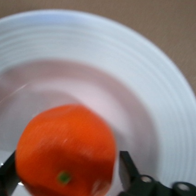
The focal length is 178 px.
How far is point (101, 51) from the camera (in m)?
0.127
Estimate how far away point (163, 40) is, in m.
0.134
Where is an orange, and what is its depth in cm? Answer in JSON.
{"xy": [66, 150], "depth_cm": 10.7}
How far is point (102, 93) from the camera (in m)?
0.139
